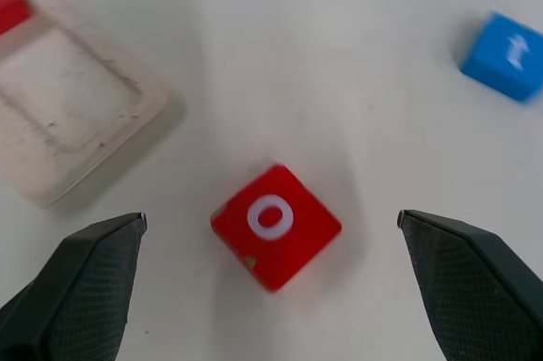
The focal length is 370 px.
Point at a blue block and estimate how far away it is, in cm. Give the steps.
Pixel: (511, 58)
Opposite edges: (496, 89), (527, 27)
Apparent span = sqrt((527 - 496)^2 + (89 - 27)^2) = 69 px
Real span ≈ 3.1 cm
Depth = focal length * real span / apparent span = 370 * 3.1 / 69 = 16.6 cm
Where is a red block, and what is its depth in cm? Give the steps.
Pixel: (275, 225)
Opposite edges: (241, 189), (308, 261)
Apparent span = sqrt((308 - 241)^2 + (261 - 189)^2) = 98 px
Real span ≈ 3.3 cm
Depth = focal length * real span / apparent span = 370 * 3.3 / 98 = 12.5 cm
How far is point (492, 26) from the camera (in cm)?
16.1
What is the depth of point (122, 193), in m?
0.143
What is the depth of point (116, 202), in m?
0.141
